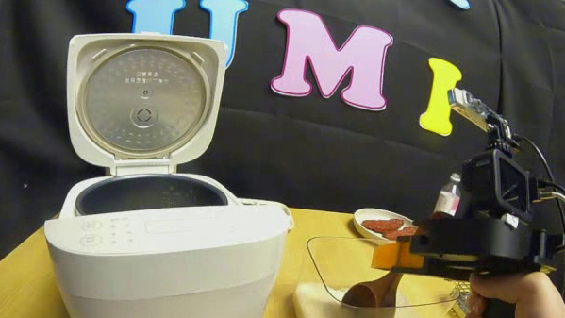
I'm trying to tell which is farther from the camera, the spot at (x=435, y=293) or the rice cooker seen at (x=165, y=277).
A: the spot at (x=435, y=293)
B: the rice cooker seen at (x=165, y=277)
-> A: the spot at (x=435, y=293)
Now find how far the rice cooker seen at (x=165, y=277) is from the spot at (x=269, y=121).
A: 349 millimetres
B: 660 millimetres
C: 184 millimetres
D: 1250 millimetres
-> B: 660 millimetres
Compare the spot at (x=256, y=267) with the spot at (x=269, y=121): which one is closer to the camera?
A: the spot at (x=269, y=121)
B: the spot at (x=256, y=267)
-> B: the spot at (x=256, y=267)
Find the distance between the spot at (x=256, y=267) and the spot at (x=149, y=23).
A: 1697 millimetres
B: 778 millimetres
C: 1149 millimetres
-> B: 778 millimetres
How far off is the spot at (x=278, y=119) from whoever took this picture?
A: 1579 millimetres
B: 3031 millimetres
C: 5819 millimetres
D: 822 millimetres
-> D: 822 millimetres
